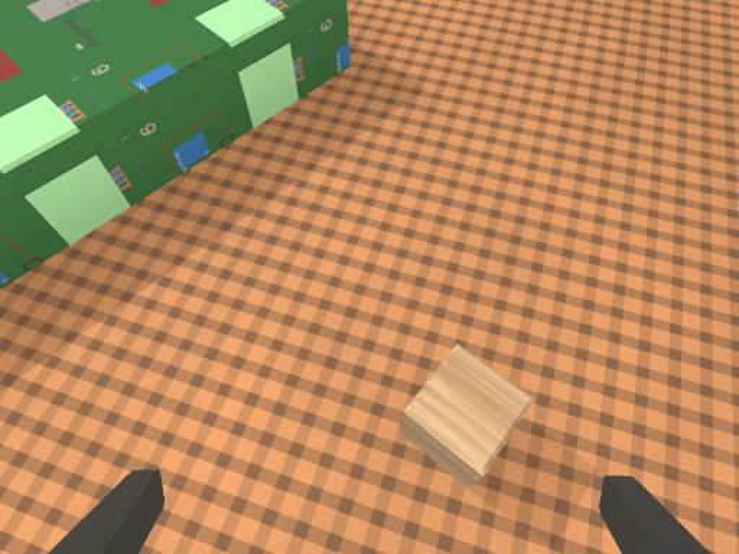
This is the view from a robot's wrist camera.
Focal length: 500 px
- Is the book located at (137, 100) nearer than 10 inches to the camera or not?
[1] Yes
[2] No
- 1
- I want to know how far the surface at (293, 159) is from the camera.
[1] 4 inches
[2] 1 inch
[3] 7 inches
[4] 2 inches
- 3
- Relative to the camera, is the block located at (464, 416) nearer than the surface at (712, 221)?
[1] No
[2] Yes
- 2
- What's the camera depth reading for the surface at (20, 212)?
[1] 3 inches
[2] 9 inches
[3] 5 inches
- 3
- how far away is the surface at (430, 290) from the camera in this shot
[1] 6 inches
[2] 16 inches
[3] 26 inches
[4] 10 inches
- 1
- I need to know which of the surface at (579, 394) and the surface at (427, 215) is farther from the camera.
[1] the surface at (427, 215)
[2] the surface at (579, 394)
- 1
